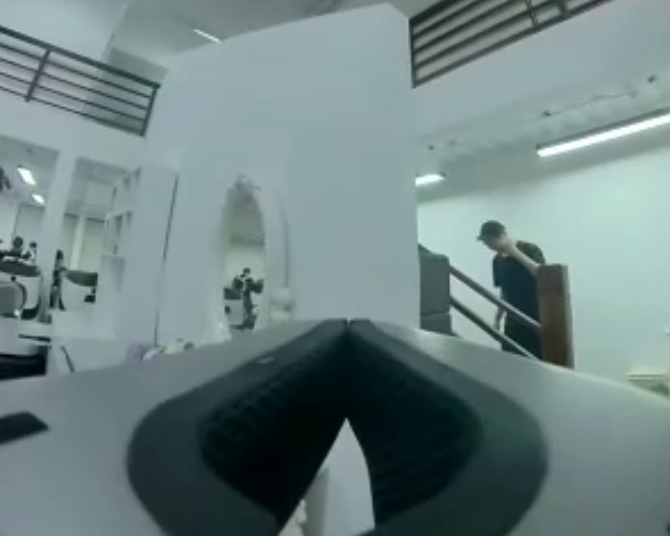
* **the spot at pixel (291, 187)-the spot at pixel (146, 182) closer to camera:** spot at pixel (291, 187)
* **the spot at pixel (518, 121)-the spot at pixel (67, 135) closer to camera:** spot at pixel (518, 121)
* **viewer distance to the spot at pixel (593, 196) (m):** 2.69
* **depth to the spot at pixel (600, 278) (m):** 2.70
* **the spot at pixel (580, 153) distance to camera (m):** 2.74
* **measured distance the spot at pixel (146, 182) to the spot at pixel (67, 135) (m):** 2.73
